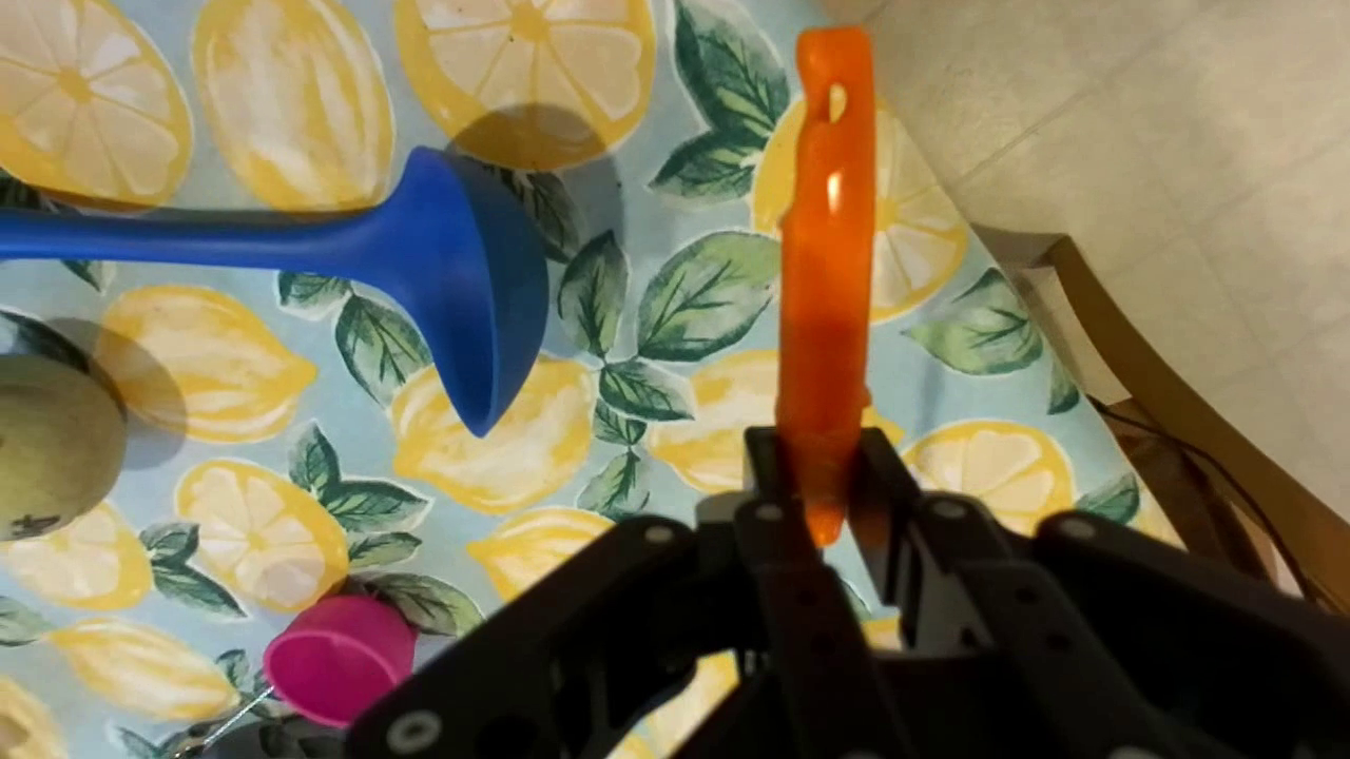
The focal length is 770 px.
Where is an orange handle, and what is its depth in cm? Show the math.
Pixel: (827, 225)
Opposite edges: (783, 284), (870, 287)
Size in pixels = √((870 − 783)² + (287 − 284)²) = 87 px
Actual size ≈ 1.7 cm
Distance from the camera = focal length × actual size ÷ size in pixels = 770 × 1.7 ÷ 87 = 15.0 cm
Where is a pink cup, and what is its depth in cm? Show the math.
Pixel: (367, 639)
Opposite edges: (285, 701), (395, 611)
Size in pixels = √((395 − 285)² + (701 − 611)²) = 142 px
Actual size ≈ 6.1 cm
Distance from the camera = focal length × actual size ÷ size in pixels = 770 × 6.1 ÷ 142 = 33.1 cm
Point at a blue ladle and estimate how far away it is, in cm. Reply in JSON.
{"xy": [443, 246], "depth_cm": 24.5}
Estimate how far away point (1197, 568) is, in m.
0.110
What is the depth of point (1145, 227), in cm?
97.9
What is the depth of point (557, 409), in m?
0.288
